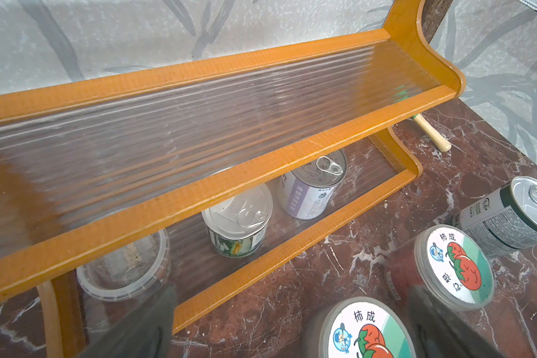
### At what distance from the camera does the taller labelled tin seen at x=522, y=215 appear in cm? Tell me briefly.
Approximately 27.8 cm.

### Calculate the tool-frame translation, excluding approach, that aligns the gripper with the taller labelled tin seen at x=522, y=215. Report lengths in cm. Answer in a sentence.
Go 27.3 cm to the right and 8.7 cm down.

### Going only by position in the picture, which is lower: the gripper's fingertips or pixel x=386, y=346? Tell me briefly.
In the picture, pixel x=386, y=346 appears lower than the gripper's fingertips.

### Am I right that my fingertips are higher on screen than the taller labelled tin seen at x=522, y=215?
No.

